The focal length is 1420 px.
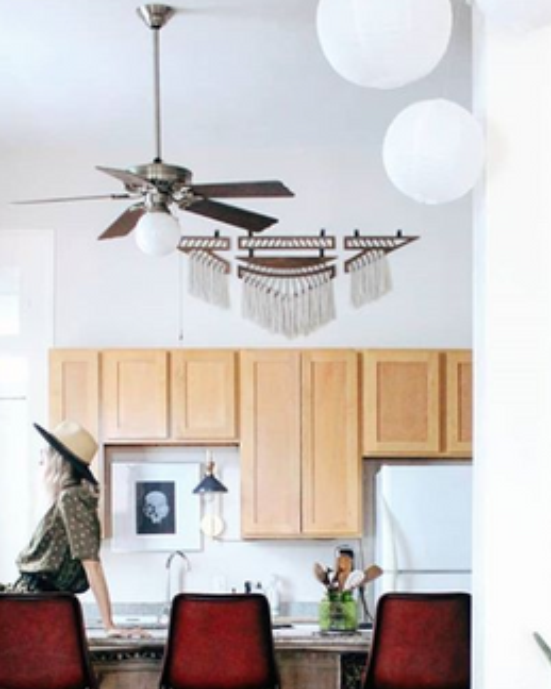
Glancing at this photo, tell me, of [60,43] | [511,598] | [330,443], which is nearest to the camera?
[511,598]

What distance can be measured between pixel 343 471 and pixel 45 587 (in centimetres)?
262

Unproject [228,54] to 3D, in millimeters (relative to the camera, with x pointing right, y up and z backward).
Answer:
(-216, 1358, -6820)

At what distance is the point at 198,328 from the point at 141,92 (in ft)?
4.83

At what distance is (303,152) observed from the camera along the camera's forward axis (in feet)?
27.5

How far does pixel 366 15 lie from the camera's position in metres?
3.45

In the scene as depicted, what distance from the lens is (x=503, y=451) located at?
12.3ft

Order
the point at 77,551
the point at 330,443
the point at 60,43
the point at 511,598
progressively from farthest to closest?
the point at 330,443 > the point at 60,43 > the point at 77,551 > the point at 511,598

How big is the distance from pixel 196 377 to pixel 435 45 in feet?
15.0

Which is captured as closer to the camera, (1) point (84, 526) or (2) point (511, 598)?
(2) point (511, 598)

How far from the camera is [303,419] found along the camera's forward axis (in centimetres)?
788

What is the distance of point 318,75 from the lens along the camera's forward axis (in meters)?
7.11

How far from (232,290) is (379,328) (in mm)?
872

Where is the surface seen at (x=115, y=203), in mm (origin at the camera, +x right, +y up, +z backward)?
(-923, 816, -8404)

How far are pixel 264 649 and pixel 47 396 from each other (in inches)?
144

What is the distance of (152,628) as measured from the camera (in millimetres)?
6179

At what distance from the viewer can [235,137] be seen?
27.1ft

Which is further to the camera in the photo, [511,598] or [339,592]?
[339,592]

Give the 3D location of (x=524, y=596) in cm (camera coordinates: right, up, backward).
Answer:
(66, -67, -371)

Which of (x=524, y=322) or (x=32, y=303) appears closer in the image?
(x=524, y=322)

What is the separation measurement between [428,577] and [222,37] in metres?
3.03

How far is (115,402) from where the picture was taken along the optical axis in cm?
792

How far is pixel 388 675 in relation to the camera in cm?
462
